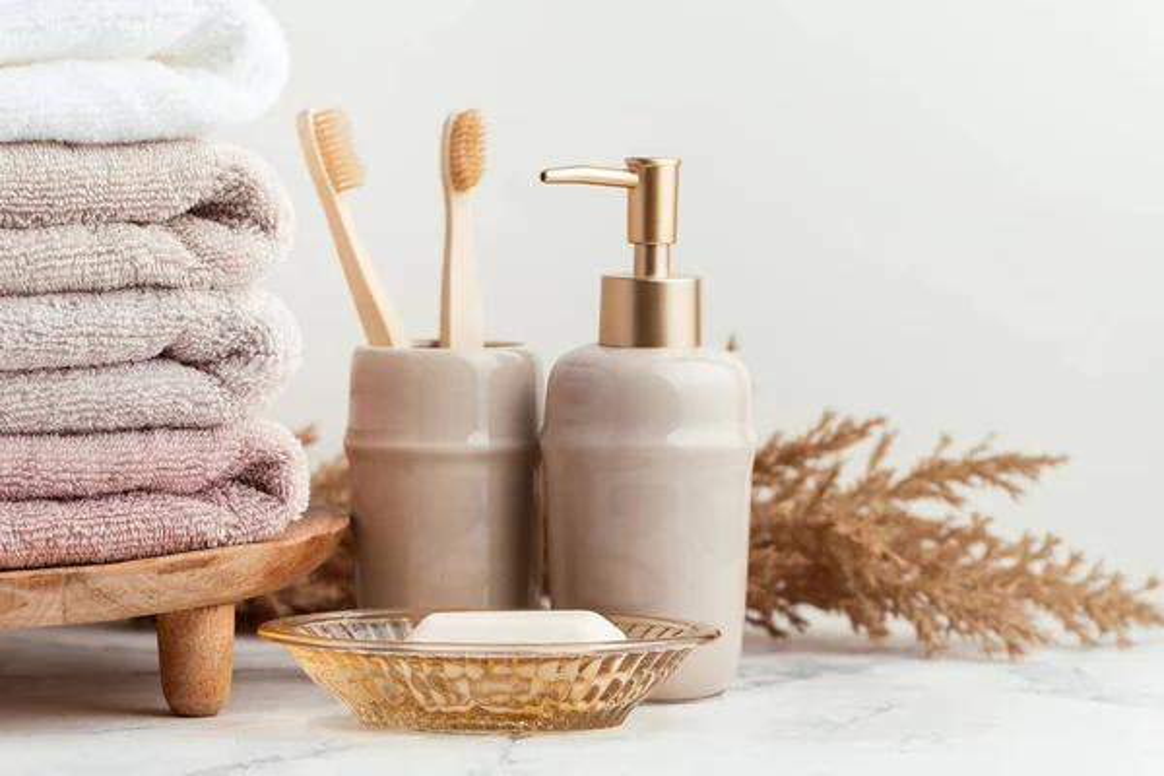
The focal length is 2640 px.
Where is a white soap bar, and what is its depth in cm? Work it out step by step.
Pixel: (517, 627)
Opposite edges: (408, 635), (621, 631)
Size in pixels = √((621 - 408)² + (635 - 631)²) = 213 px
Physical size ≈ 6.9 cm
Depth = focal length · physical size / size in pixels = 2640 · 6.9 / 213 = 85.5 cm
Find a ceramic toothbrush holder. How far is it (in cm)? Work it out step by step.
Pixel: (445, 476)
Opposite edges: (443, 350), (447, 608)
Size in pixels = √((447 - 443)² + (608 - 350)²) = 258 px
Physical size ≈ 9.2 cm
Depth = focal length · physical size / size in pixels = 2640 · 9.2 / 258 = 94.1 cm
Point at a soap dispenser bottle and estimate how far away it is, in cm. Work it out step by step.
Pixel: (650, 447)
Opposite edges: (627, 160), (670, 699)
Size in pixels = √((670 - 627)² + (699 - 160)²) = 541 px
Physical size ≈ 18.7 cm
Depth = focal length · physical size / size in pixels = 2640 · 18.7 / 541 = 91.3 cm
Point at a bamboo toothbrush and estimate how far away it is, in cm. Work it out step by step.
Pixel: (352, 255)
Opposite edges: (315, 111), (385, 346)
Size in pixels = √((385 - 315)² + (346 - 111)²) = 245 px
Physical size ≈ 8.9 cm
Depth = focal length · physical size / size in pixels = 2640 · 8.9 / 245 = 95.9 cm
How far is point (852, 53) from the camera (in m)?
1.151
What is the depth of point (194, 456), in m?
0.863
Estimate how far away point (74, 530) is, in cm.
83.1
